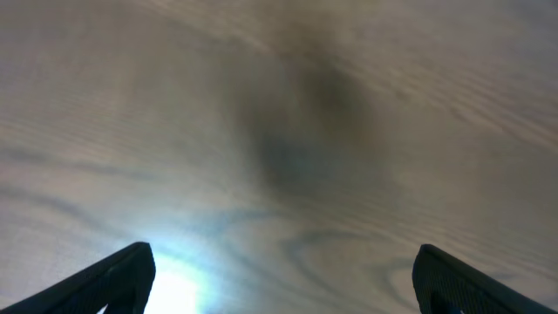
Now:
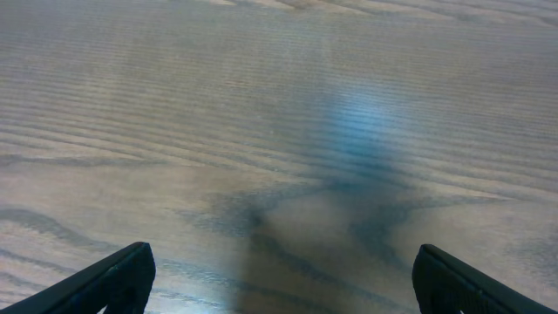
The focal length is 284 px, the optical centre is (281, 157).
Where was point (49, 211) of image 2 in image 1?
[74, 203]
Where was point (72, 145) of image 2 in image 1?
[88, 152]
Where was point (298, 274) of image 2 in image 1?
[242, 266]
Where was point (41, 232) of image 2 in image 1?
[70, 218]
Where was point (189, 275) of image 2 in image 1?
[175, 259]
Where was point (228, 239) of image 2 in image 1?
[202, 240]
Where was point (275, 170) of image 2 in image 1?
[239, 197]
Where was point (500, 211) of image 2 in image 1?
[367, 244]
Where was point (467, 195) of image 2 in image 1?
[353, 232]
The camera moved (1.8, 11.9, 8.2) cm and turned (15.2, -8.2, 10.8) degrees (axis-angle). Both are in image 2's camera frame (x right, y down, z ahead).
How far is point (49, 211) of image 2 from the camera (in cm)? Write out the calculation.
Match in image 1: (74, 203)
Lens distortion: small
With the camera's turn undone = (74, 203) rotated by (-15.2, 8.2, -10.8) degrees = (133, 313)
Parallax in y = 313 − 211 = 102 px
Pixels from centre = 313 − 157 = 156 px
Depth = (focal length × move down − pixels from centre × move ahead) / parallax = (284 × 11.9 − 156 × 8.2) / 102 = (3379.6 − 1279.2) / 102 = 2100.4 / 102 = 20.6 cm
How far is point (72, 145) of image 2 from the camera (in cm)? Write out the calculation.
Match in image 1: (88, 152)
Lens distortion: small
With the camera's turn undone = (88, 152) rotated by (-15.2, 8.2, -10.8) degrees = (145, 258)
Parallax in y = 258 − 145 = 113 px
Pixels from centre = 258 − 157 = 101 px
Depth = (focal length × move down − pixels from centre × move ahead) / parallax = (284 × 11.9 − 101 × 8.2) / 113 = (3379.6 − 828.2) / 113 = 2551.4 / 113 = 22.6 cm
